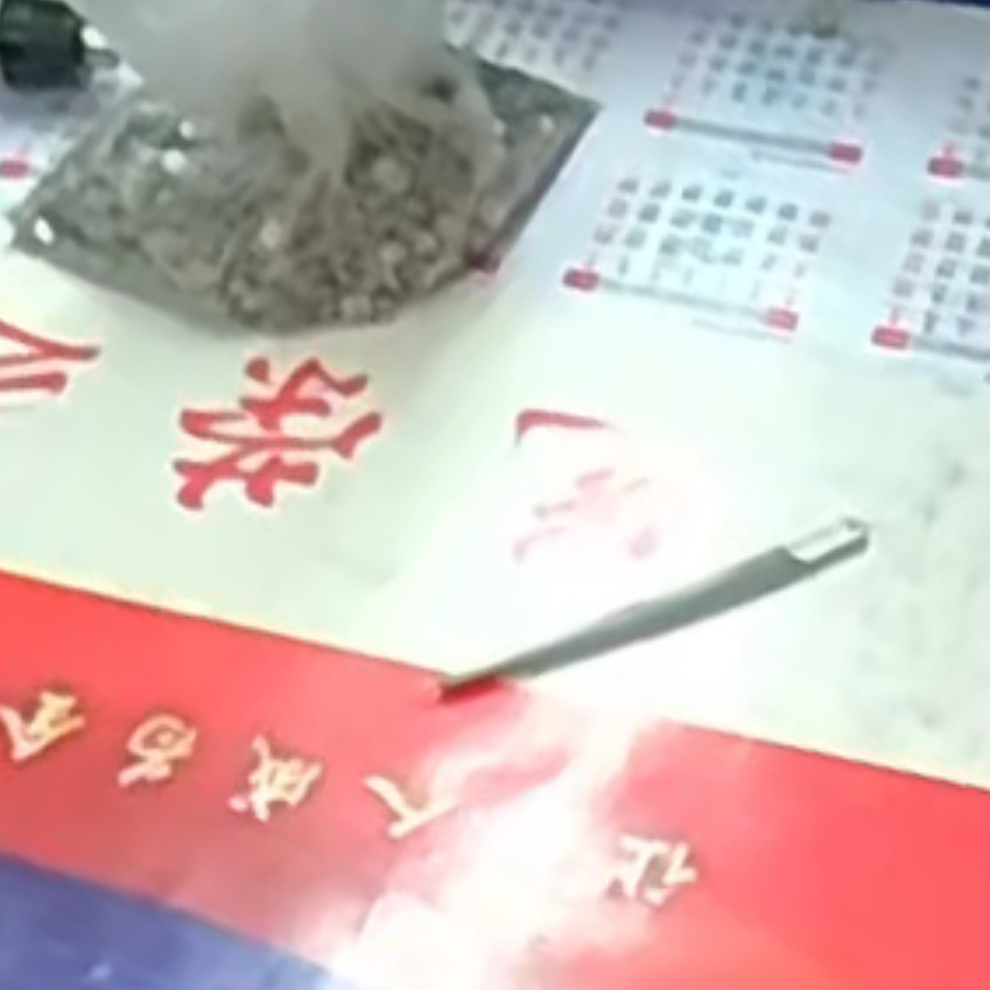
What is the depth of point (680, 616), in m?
0.46
